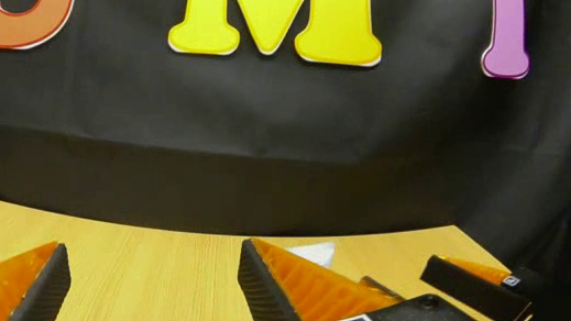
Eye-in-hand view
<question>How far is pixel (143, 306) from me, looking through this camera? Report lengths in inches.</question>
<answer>14.6</answer>
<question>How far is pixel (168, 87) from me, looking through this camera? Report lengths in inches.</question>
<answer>19.5</answer>
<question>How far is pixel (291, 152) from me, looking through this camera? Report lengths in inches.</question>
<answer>22.2</answer>
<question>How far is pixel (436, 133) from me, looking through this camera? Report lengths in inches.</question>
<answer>24.1</answer>
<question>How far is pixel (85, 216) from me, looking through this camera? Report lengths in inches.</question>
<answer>20.4</answer>
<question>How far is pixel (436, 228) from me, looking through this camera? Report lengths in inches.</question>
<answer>27.1</answer>
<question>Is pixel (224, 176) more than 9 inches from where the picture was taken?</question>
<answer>Yes</answer>
